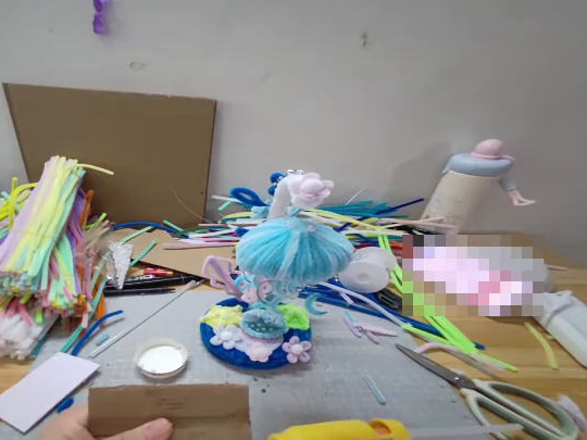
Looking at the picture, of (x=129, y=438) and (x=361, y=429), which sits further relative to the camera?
(x=361, y=429)

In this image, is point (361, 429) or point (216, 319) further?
point (216, 319)

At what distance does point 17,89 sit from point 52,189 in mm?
205

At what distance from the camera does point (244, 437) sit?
0.18 metres

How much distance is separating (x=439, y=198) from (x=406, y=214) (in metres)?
0.06

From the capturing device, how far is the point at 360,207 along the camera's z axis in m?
0.70

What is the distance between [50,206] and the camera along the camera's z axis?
0.41 metres

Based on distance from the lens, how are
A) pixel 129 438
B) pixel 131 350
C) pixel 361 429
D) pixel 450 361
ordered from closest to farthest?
pixel 129 438 → pixel 361 429 → pixel 131 350 → pixel 450 361

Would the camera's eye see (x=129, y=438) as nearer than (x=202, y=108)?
Yes

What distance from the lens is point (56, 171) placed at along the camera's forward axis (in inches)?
18.61

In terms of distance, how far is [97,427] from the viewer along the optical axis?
16.5 centimetres

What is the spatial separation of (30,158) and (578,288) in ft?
3.13

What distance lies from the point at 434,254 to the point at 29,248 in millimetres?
625

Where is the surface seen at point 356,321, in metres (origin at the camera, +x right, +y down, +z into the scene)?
(0.078, 0.174, 0.454)

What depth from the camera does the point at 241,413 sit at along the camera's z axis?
18.9 centimetres

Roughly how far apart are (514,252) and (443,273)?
0.11 m

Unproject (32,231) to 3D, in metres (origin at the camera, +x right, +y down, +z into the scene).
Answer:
(-0.317, 0.013, 0.365)

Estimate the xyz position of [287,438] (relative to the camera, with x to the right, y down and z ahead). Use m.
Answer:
(-0.001, 0.167, 0.180)

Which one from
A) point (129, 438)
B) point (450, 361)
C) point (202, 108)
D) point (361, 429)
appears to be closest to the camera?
point (129, 438)

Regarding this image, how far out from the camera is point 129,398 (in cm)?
17.1

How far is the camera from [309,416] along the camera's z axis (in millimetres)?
307

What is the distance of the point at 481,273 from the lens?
0.64 metres

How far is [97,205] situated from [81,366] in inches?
15.11
